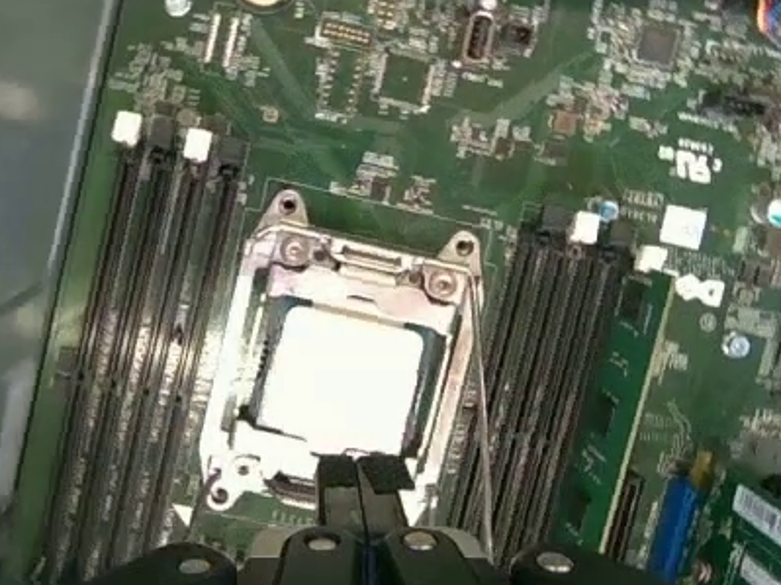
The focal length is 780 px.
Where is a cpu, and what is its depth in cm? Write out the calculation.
Location: (345, 380)
Edge pixels: (268, 369), (412, 401)
Size in pixels = sqrt((412 - 268)**2 + (401 - 369)**2) = 148 px
Actual size ~ 4.5 cm
Depth = focal length * actual size / size in pixels = 780 * 4.5 / 148 = 23.7 cm
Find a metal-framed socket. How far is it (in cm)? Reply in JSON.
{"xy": [276, 245], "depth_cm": 23.7}
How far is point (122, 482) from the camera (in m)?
0.243
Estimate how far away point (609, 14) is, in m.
0.241
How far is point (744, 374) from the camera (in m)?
0.249
